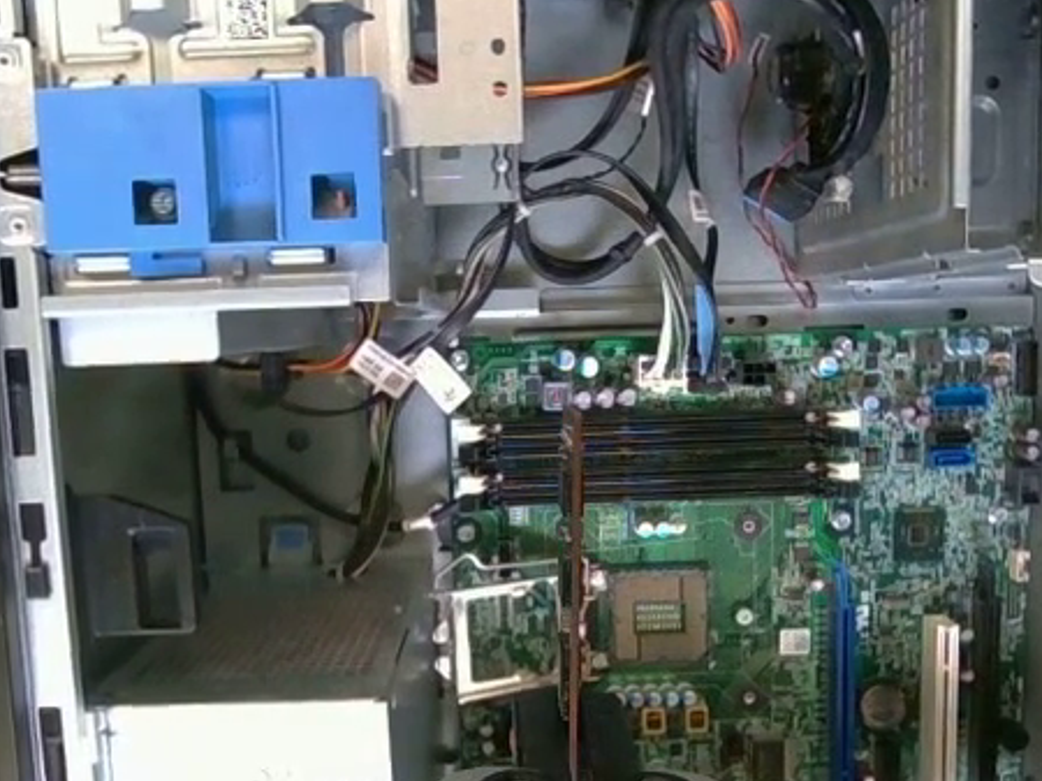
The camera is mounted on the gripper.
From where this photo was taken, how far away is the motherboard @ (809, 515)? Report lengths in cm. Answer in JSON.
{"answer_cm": 38.3}
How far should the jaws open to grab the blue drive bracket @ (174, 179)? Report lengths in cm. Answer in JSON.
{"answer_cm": 4.2}
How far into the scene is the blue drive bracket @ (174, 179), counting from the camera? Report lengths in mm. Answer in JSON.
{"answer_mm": 217}
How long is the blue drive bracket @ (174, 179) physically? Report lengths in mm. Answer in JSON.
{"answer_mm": 82}
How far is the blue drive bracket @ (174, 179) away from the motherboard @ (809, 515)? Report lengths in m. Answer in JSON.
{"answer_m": 0.281}
